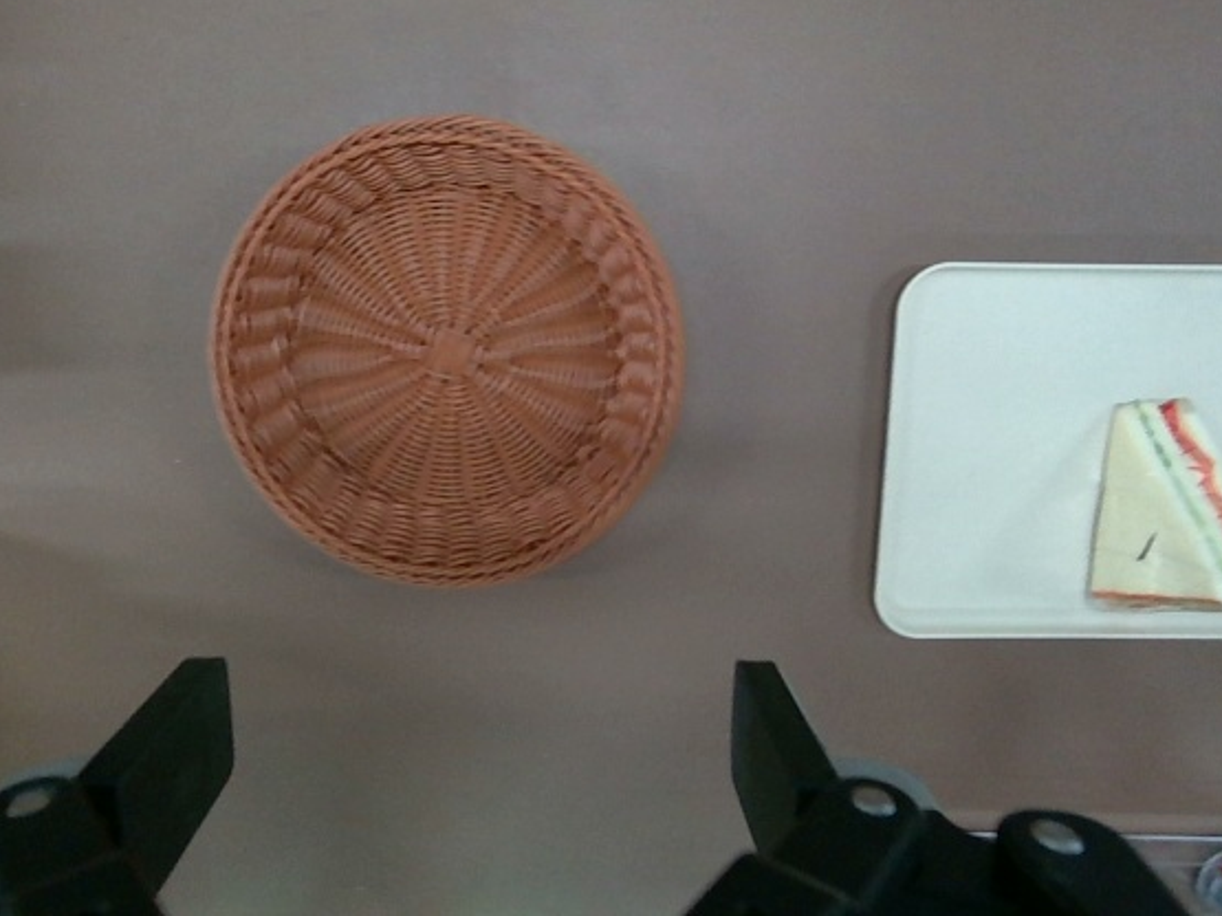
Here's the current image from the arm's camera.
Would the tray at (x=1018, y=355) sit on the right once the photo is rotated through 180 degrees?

no

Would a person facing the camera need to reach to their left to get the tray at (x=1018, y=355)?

yes

